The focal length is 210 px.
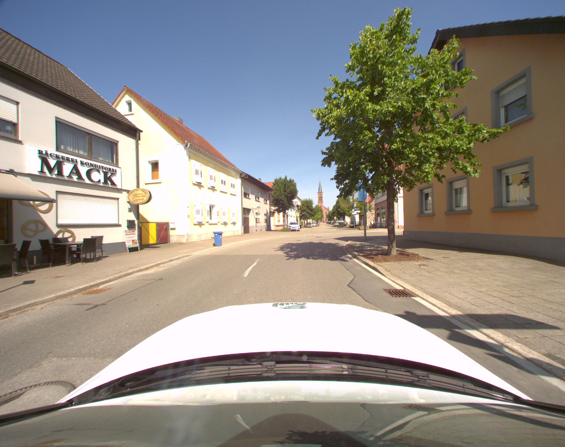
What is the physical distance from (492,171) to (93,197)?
1629 centimetres

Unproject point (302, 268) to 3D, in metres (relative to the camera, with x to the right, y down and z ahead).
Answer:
(0.50, 1.47, 6.78)

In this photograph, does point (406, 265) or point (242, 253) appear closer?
point (406, 265)

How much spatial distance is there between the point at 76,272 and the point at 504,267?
40.2ft

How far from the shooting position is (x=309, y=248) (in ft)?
38.7

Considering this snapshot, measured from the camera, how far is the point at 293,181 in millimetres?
31355

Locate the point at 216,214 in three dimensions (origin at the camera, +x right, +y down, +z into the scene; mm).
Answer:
(-6408, -675, 19528)

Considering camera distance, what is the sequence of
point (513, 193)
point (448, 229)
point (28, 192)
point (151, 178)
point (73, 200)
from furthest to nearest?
point (151, 178)
point (448, 229)
point (73, 200)
point (513, 193)
point (28, 192)

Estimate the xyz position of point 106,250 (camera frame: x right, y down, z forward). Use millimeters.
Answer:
(-8327, 1277, 9771)

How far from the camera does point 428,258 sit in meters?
7.16

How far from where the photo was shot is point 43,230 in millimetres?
7628

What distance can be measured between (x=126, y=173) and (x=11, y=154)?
3.95 metres

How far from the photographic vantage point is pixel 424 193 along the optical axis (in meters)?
12.1

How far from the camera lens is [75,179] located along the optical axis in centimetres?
854

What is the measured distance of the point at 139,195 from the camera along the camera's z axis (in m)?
10.6

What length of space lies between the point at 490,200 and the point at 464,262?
3.62 m

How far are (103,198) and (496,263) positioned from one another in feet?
49.3

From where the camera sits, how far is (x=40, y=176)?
24.7 ft

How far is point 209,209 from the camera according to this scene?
18369mm

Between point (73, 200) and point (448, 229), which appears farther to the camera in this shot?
point (448, 229)

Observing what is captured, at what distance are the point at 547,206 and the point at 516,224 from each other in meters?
1.03

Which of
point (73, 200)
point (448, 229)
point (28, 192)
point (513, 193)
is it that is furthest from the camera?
point (448, 229)

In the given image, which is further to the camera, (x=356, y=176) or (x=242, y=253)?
(x=242, y=253)
